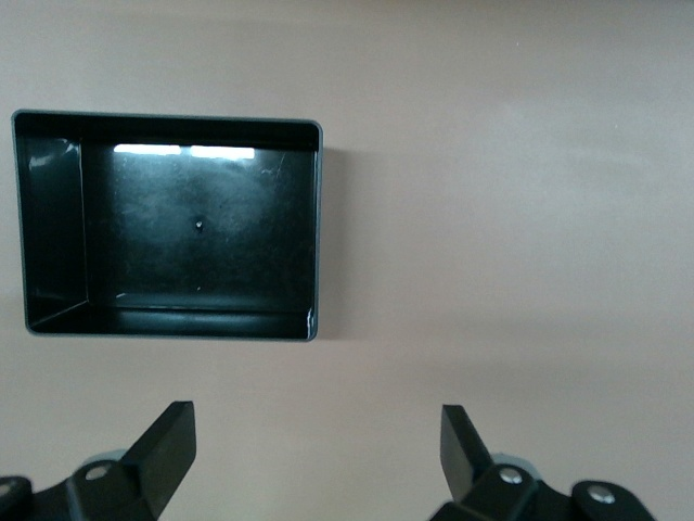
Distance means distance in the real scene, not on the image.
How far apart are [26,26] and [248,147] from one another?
306 mm

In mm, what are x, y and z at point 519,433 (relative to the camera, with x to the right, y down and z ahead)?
(244, 245, 597)

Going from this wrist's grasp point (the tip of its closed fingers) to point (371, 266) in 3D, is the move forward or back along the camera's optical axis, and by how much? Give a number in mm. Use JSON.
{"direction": "forward", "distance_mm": 399}

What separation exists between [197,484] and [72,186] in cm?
44.0

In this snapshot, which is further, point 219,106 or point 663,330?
point 663,330

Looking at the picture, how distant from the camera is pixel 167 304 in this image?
1.848 ft

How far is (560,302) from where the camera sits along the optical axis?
0.576 metres

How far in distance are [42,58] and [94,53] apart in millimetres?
65

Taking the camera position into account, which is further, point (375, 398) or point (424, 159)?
point (375, 398)

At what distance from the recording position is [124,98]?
0.530 metres

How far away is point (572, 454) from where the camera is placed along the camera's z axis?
60.2cm

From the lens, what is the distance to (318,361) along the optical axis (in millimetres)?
577

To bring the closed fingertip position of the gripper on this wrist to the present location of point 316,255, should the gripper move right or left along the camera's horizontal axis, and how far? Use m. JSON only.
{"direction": "left", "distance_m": 0.029}

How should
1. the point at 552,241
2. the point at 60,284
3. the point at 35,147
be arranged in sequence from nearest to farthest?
the point at 35,147
the point at 60,284
the point at 552,241

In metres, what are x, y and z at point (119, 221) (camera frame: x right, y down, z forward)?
(-0.303, -0.053, 0.549)

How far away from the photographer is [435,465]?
59.9 centimetres

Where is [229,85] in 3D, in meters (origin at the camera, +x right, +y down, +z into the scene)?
(-0.153, -0.225, 0.530)

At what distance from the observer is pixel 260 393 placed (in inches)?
22.84

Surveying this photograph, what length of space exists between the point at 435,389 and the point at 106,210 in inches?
19.86

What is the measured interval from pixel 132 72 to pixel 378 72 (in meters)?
0.312

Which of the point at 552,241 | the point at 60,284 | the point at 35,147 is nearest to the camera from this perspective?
the point at 35,147

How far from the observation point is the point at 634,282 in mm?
575

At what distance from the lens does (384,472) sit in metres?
0.598

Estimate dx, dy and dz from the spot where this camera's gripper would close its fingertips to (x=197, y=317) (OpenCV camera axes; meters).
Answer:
(-0.184, 0.011, 0.374)

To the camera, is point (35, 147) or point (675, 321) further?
point (675, 321)

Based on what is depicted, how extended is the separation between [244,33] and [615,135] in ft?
1.639

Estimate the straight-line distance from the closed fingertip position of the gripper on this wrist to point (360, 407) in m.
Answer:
0.446
